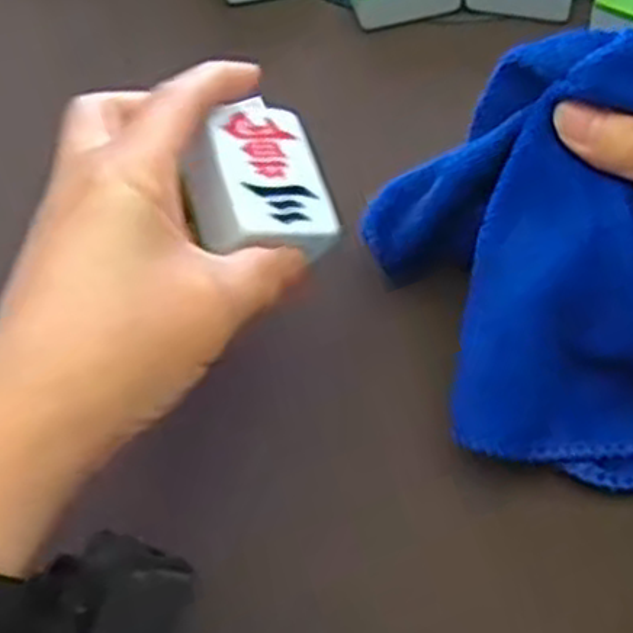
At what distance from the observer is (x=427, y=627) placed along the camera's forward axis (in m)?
0.36

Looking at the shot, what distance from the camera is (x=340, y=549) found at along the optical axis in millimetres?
371

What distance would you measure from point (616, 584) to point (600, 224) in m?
0.12

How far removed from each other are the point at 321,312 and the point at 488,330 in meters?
0.07

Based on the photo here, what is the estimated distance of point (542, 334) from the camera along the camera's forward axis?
13.37 inches

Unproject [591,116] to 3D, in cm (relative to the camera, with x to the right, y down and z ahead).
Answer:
(9.2, -6.6, 32.9)

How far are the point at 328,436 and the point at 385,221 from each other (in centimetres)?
8.4

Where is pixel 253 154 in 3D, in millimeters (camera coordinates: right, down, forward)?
(-20, -53, 329)

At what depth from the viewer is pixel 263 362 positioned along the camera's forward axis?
38.6 cm

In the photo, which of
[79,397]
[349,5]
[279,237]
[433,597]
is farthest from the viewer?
[349,5]

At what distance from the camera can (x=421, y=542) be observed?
0.37 m

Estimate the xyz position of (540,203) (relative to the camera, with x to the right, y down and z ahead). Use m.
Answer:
(0.076, -0.038, 0.339)

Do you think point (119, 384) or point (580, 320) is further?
point (580, 320)

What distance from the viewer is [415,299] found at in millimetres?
392

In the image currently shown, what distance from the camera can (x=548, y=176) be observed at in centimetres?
33.8

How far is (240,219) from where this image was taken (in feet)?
1.03

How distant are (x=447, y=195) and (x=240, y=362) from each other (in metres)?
0.10

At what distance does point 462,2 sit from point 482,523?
255mm

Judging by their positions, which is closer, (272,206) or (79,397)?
(79,397)

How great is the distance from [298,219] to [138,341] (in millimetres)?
80

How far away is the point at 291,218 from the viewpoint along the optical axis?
0.32m

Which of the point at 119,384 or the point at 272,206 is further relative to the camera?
the point at 272,206

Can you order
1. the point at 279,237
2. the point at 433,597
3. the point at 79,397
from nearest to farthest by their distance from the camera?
the point at 79,397, the point at 279,237, the point at 433,597
